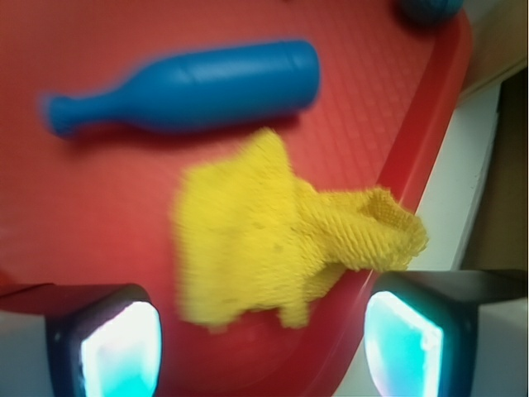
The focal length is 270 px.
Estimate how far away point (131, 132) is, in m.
0.13
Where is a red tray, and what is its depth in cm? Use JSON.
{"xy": [85, 203], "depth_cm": 12.2}
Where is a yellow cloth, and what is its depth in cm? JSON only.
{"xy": [283, 223], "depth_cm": 9.2}
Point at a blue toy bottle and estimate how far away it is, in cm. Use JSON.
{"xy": [199, 91], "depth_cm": 10.6}
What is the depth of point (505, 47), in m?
0.13
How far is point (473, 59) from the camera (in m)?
0.15
